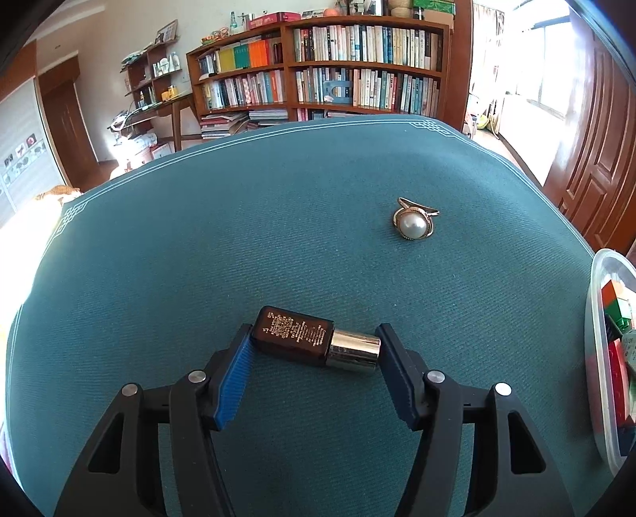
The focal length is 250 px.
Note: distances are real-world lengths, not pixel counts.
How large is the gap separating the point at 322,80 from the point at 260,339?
136.3 cm

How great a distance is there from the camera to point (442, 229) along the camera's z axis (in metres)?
0.172

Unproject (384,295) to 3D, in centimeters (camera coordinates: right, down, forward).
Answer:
(4.1, 1.7, 13.8)

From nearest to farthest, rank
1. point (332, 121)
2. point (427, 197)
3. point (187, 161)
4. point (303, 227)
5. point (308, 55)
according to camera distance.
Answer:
point (303, 227) → point (427, 197) → point (187, 161) → point (332, 121) → point (308, 55)

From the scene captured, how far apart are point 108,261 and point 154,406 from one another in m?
0.186

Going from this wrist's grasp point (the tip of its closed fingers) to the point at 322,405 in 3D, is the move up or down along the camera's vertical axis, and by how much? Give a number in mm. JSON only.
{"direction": "down", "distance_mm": 31}

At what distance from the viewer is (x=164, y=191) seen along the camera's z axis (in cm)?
23.8

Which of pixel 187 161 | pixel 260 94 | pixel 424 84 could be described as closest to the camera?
pixel 187 161

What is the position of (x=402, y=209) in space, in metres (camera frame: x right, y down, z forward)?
(0.062, -0.039, 0.158)

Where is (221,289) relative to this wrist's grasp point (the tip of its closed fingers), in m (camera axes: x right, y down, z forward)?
(-0.058, -0.020, 0.015)

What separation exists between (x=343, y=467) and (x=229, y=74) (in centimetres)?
176.0

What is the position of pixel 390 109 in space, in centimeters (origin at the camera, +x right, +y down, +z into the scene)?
(38.2, -78.4, 100.1)

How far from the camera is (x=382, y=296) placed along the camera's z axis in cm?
13.7

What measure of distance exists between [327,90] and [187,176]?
3.808 ft

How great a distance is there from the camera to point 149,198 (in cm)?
23.2

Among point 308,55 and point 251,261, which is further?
point 308,55

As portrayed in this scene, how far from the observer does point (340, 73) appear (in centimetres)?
95.8

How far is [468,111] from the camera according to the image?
195.5 cm

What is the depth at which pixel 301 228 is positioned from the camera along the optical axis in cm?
17.8

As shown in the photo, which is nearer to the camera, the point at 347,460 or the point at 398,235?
the point at 347,460

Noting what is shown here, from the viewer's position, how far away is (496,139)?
2722mm

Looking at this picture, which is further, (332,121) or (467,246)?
(332,121)

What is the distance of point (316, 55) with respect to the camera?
0.922 meters

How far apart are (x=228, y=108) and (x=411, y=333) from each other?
1731 mm

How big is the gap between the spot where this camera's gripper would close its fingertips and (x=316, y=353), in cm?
3.1

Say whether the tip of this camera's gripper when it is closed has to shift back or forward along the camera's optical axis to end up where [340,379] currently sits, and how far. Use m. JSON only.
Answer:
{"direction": "back", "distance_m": 0.022}

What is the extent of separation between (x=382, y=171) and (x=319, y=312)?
0.565 feet
